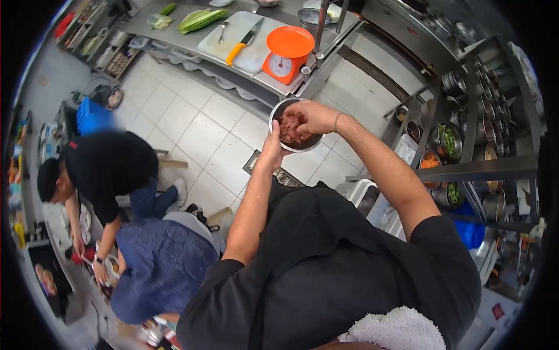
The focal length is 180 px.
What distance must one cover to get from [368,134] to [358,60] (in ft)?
5.779

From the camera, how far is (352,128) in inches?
13.44

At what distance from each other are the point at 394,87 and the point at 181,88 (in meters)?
2.308

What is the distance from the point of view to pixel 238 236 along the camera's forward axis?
0.421 m

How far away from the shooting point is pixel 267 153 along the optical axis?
1.575ft

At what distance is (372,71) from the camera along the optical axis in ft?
4.844

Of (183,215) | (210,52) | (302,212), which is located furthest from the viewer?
(183,215)

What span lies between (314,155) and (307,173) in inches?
6.20

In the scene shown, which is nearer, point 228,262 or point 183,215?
point 228,262

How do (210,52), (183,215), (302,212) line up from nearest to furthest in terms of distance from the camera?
(302,212), (210,52), (183,215)

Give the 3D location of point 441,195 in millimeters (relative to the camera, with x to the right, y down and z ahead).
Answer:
(812, 94, 613)

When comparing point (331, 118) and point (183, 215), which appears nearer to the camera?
point (331, 118)

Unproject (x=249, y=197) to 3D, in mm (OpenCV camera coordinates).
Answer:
(-77, 54, 461)

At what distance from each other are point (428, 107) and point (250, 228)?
1.353m

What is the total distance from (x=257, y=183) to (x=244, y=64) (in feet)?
1.706

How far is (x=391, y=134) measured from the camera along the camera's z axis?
1.169 meters

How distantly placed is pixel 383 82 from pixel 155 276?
2.328m

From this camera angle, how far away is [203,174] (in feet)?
4.842

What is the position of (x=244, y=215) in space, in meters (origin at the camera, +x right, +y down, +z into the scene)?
(-0.085, 0.097, 0.443)

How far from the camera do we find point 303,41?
472 mm

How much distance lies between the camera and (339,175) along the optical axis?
1.472 m

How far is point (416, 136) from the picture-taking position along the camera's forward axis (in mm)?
887
